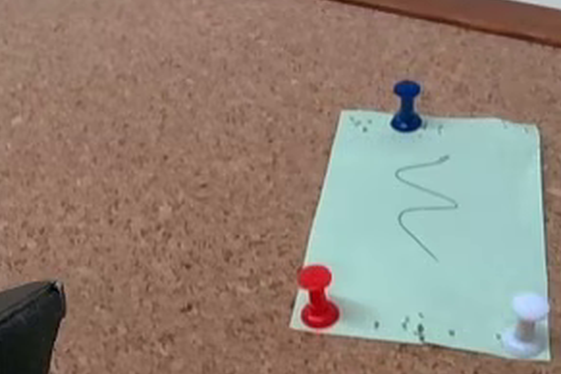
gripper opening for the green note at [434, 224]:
5 cm
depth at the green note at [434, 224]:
17 cm
